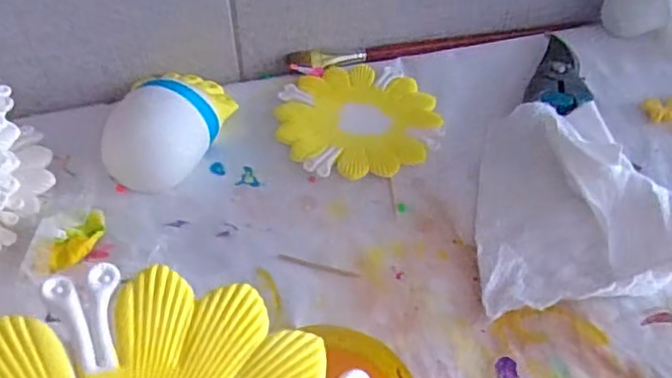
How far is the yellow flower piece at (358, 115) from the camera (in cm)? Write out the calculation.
Edges: (277, 119), (443, 119)
Physical span ~ 13.0 cm
Apparent span = 443 - 277 = 166 px
Focal length ~ 610 px
Depth = focal length * physical span / apparent span = 610 * 13.0 / 166 = 47.8 cm
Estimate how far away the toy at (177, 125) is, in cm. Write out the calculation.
Edges: (198, 75), (119, 184)
Physical span ~ 9.8 cm
Apparent span = sqrt((198 - 119)**2 + (184 - 75)**2) = 135 px
Depth = focal length * physical span / apparent span = 610 * 9.8 / 135 = 44.3 cm
